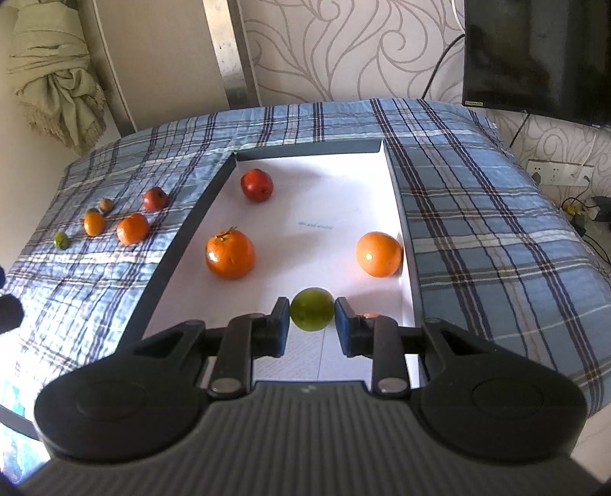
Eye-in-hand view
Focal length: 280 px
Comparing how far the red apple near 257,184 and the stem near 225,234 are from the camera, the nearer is the stem.
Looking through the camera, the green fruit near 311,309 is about 14 cm away.
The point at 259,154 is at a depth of 31 cm.
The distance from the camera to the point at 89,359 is 17 cm.
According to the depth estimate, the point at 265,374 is 16 cm from the camera.
